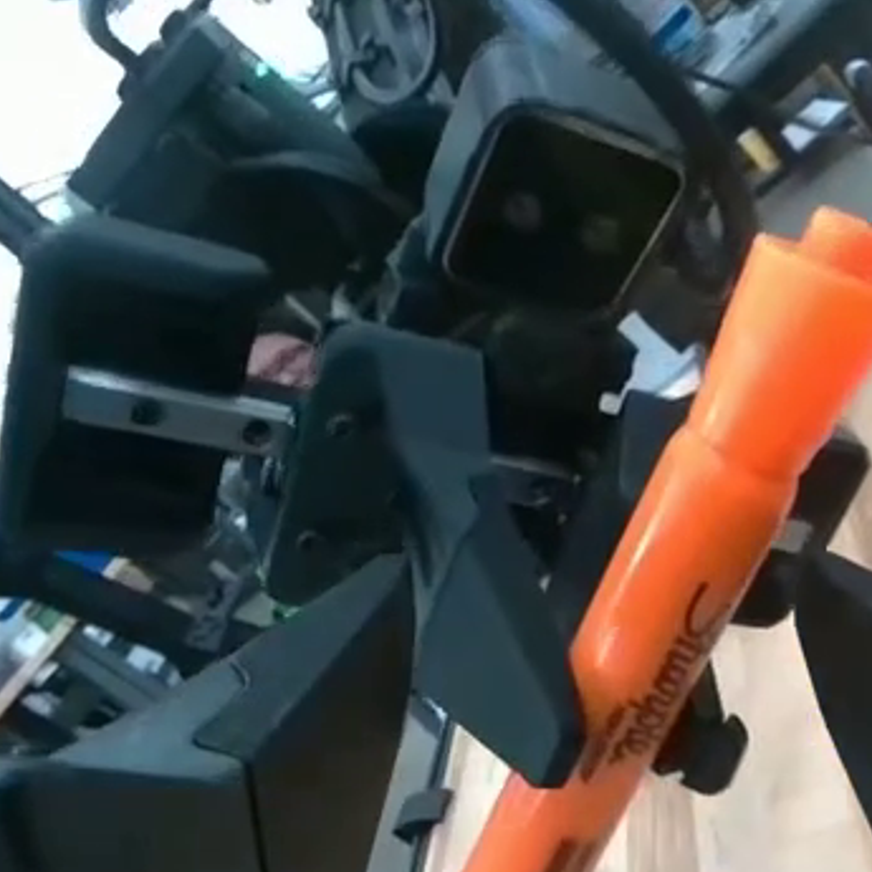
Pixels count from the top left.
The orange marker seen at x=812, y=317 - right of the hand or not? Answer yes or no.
Yes

